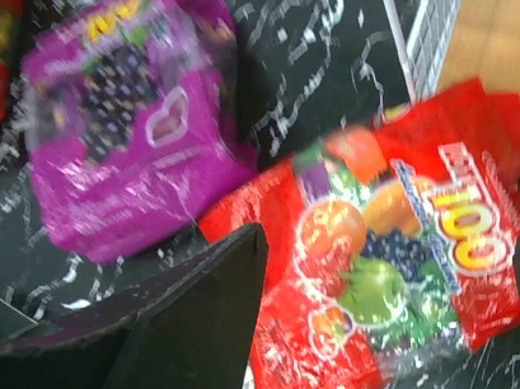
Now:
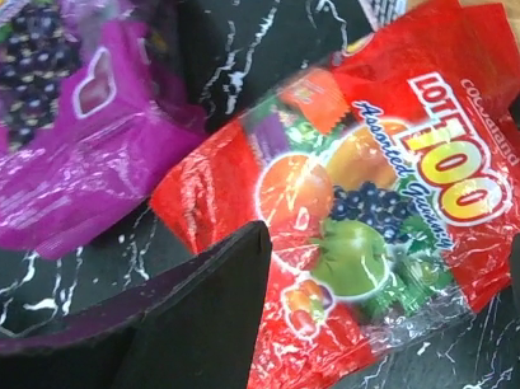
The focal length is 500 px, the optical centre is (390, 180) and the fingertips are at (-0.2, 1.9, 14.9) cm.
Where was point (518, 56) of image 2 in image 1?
out of view
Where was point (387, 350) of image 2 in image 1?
[392, 377]
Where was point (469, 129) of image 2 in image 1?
[485, 194]
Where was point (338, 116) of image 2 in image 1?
[377, 170]
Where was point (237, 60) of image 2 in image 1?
[285, 110]
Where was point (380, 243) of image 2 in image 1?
[399, 282]
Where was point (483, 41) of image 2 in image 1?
[502, 123]
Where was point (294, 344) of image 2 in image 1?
[313, 362]
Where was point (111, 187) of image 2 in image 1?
[169, 207]
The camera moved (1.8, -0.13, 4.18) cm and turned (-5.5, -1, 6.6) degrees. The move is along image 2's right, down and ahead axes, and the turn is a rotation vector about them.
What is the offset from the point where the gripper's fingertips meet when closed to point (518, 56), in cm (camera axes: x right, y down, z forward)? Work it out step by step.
In image 1: out of view, so can't triangulate
Depth ≈ 24.2 cm
Right of the camera = (x − centre x) × depth ÷ focal length = (518 − 390) × 24.2 ÷ 500 = 6.2 cm
Down from the camera = (y − centre y) × depth ÷ focal length = (56 − 180) × 24.2 ÷ 500 = -6.0 cm
From the fingertips = (right, down, depth) − fingertips = (6.2, -6.0, 24.2) − (-0.2, 1.9, 14.9) = (6.4, -7.9, 9.3) cm
Would closing now pinch that exact spot? no
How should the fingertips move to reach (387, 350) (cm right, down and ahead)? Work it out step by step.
In image 1: (392, 377)
Lens distortion: small
Without the rotation = (392, 377) rotated by (5.5, 1, -6.6) degrees = (420, 322)
Disparity in x = 420 − 387 = 33 px
Pixels from centre = 420 − 390 = 30 px
Depth = (focal length × move right − pixels from centre × move ahead) ÷ disparity = (500 × 1.8 − 30 × 4.18) ÷ 33 = (900 − 125.4) ÷ 33 = 774.6 ÷ 33 = 23.5 cm
Right of the camera = (x − centre x) × depth ÷ focal length = (387 − 390) × 23.5 ÷ 500 = -0.1 cm
Down from the camera = (y − centre y) × depth ÷ focal length = (350 − 180) × 23.5 ÷ 500 = 8.0 cm
From the fingertips = (right, down, depth) − fingertips = (-0.1, 8.0, 23.5) − (-0.2, 1.9, 14.9) = (0.1, 6.1, 8.6) cm
Would closing now pinch that exact spot? no
